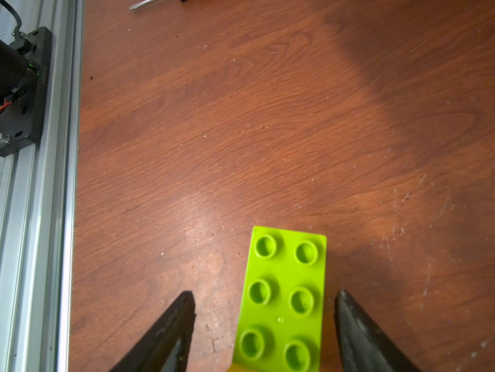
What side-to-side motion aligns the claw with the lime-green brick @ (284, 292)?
Right by 0.7 centimeters
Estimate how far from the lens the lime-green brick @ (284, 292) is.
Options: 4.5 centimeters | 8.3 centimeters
8.3 centimeters
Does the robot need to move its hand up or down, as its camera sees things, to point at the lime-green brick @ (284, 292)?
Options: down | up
up
